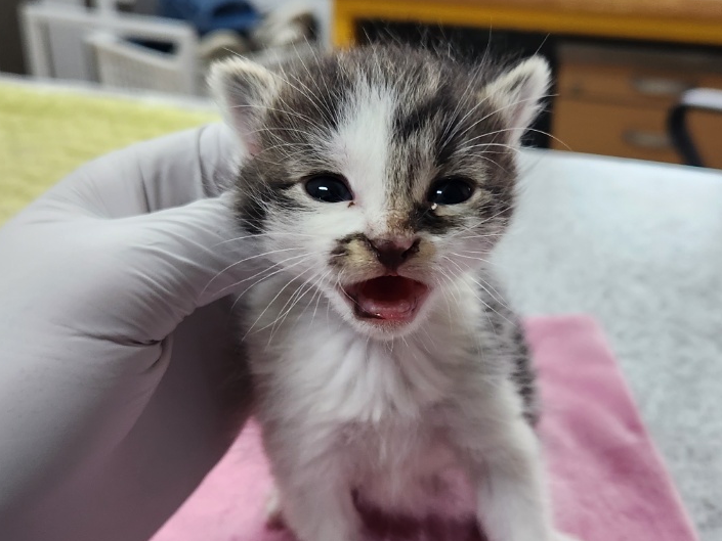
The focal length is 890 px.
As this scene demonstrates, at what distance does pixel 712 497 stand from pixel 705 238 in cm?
58

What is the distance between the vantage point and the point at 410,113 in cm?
57

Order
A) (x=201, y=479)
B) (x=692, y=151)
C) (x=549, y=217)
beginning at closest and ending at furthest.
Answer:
(x=201, y=479) → (x=549, y=217) → (x=692, y=151)

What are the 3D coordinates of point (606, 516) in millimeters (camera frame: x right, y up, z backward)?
(216, -217, -767)

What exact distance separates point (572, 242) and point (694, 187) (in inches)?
11.8

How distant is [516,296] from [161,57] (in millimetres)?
984

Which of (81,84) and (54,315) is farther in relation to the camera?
(81,84)

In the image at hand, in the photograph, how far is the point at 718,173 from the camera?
4.94ft

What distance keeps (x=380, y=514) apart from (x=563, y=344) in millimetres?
352

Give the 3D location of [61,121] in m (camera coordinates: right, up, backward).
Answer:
(-0.44, 0.22, -1.34)

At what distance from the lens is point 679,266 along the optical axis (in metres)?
1.22

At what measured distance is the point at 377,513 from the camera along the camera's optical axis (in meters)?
0.77

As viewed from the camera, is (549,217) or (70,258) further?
(549,217)

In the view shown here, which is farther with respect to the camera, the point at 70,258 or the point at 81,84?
the point at 81,84

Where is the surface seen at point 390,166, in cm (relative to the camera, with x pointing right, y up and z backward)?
(2, 6, -56)

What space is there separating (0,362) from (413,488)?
33 centimetres

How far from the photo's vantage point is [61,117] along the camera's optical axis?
1352 mm

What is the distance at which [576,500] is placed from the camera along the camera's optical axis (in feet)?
2.60

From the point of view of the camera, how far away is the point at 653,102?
2.19 m

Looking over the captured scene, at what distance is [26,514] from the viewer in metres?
0.53

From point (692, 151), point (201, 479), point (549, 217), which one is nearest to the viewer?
point (201, 479)

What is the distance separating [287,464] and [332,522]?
2.2 inches

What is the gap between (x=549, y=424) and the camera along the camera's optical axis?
0.89 meters
